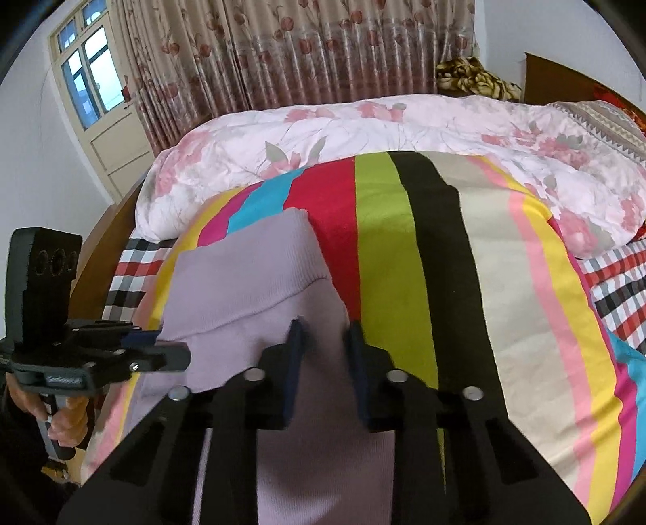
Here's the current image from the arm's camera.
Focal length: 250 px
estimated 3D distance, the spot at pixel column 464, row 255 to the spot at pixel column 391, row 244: 5.1 centimetres.
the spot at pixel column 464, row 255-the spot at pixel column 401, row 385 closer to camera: The spot at pixel column 401, row 385.
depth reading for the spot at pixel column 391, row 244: 16.5 centimetres.
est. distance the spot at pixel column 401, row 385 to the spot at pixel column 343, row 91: 187.8 centimetres.
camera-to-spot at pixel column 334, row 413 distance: 10.4 centimetres.
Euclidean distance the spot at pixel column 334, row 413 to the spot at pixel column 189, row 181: 62.7 centimetres.
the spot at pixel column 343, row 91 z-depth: 144.3 centimetres.
